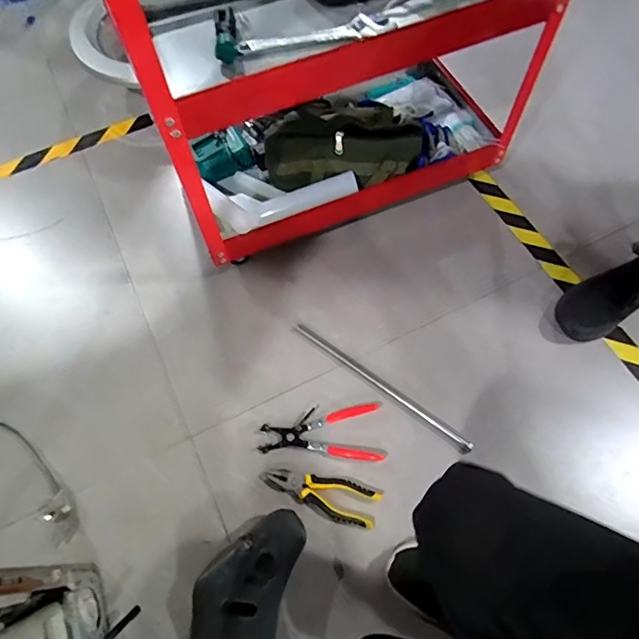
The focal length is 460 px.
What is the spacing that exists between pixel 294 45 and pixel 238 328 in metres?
0.462

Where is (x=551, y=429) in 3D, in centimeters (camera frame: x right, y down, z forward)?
(39.3, 18.6, 76.3)

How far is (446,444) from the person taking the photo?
2.461 feet

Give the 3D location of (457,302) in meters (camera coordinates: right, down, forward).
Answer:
(0.263, -0.031, 0.867)

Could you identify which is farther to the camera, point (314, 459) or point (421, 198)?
point (421, 198)

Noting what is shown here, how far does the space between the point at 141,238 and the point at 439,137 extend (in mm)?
630

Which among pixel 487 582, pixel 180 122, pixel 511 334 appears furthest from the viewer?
pixel 511 334

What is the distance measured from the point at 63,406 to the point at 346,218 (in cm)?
62.3

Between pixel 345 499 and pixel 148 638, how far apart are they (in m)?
0.345

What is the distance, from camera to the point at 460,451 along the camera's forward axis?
746mm

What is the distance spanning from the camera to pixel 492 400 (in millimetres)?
799

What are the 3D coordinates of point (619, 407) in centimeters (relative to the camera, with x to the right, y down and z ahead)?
(50.2, 14.7, 75.4)

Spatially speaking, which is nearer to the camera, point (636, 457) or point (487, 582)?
point (487, 582)

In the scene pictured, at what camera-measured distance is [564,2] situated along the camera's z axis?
60.9cm

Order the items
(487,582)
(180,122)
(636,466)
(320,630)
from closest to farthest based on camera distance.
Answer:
(487,582) → (180,122) → (320,630) → (636,466)

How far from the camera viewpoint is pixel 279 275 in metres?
0.896

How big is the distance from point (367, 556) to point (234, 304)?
491 millimetres

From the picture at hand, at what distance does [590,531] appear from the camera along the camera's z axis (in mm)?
354

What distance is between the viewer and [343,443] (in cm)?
76.5

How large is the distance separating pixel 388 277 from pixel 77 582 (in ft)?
2.290

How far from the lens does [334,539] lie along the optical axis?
2.340ft

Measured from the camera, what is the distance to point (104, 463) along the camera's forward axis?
0.757m

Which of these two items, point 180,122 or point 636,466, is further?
point 636,466
